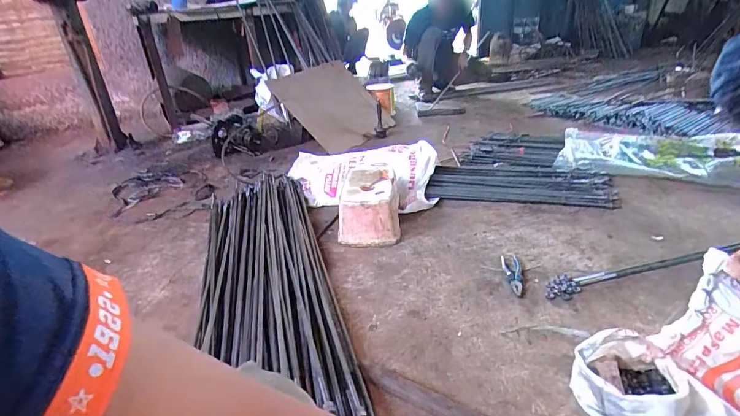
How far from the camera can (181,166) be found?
223.0 cm

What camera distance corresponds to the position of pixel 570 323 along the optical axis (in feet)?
3.193

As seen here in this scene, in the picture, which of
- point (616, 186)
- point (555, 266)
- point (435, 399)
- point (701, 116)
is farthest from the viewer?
point (701, 116)

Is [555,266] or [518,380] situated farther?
[555,266]

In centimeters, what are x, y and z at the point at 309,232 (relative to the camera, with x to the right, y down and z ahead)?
(-20.3, 8.1, 136.5)

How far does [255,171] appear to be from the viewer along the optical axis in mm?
1958

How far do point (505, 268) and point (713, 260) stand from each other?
0.471 m

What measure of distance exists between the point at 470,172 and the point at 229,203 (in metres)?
0.982

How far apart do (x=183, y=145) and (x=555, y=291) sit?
2333 mm

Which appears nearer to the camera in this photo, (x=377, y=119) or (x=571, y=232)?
(x=571, y=232)

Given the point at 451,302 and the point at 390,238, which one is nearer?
the point at 451,302

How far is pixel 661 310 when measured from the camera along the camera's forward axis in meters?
0.989

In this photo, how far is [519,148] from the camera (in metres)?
1.891

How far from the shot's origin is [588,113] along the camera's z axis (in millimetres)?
2350

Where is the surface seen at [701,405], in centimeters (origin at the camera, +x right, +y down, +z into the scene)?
(51.4, 30.6, 63.2)

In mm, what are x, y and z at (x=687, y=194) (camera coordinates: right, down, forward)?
(1162, -48, 1490)

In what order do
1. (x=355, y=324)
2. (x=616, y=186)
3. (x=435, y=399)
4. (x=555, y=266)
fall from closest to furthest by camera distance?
(x=435, y=399) < (x=355, y=324) < (x=555, y=266) < (x=616, y=186)

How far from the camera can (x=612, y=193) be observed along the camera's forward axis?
146.8cm

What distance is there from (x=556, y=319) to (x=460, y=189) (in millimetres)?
717

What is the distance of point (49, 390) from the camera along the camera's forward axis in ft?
0.491

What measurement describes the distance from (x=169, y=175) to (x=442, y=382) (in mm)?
1728

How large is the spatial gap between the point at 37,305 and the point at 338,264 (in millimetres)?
1106

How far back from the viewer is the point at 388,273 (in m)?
1.194
